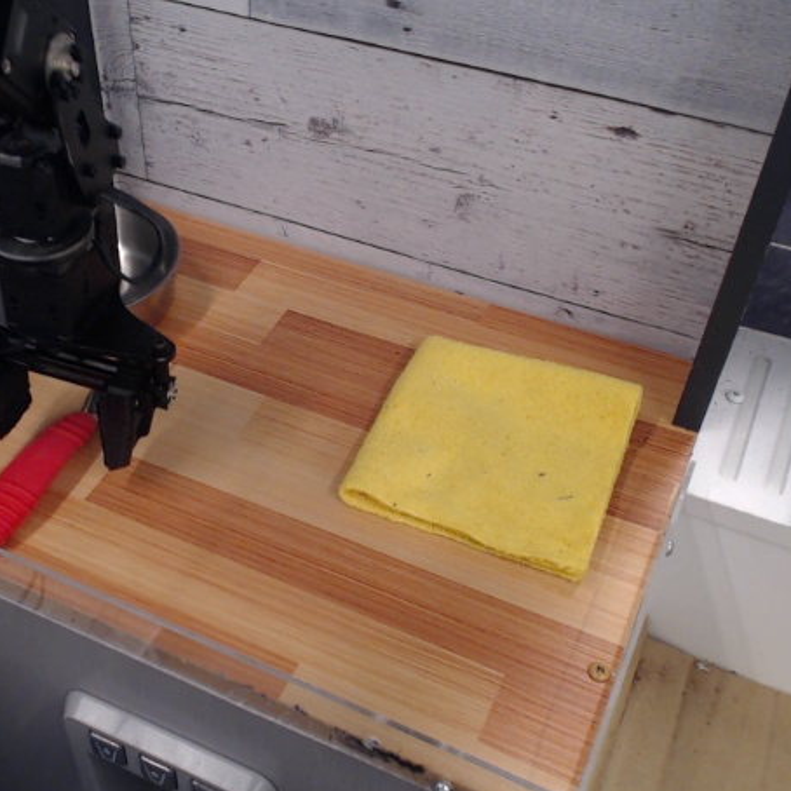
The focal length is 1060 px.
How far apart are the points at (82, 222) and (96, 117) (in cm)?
4.1
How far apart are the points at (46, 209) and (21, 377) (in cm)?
11.8
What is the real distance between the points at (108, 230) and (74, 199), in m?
0.040
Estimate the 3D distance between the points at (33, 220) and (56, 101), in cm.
5.1
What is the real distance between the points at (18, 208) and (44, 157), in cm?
2.3
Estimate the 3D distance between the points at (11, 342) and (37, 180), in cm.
9.6
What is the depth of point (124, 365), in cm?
41.4
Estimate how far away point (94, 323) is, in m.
0.414
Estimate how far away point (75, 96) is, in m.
0.339
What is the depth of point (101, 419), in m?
0.423
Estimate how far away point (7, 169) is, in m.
0.354
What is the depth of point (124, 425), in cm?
42.1
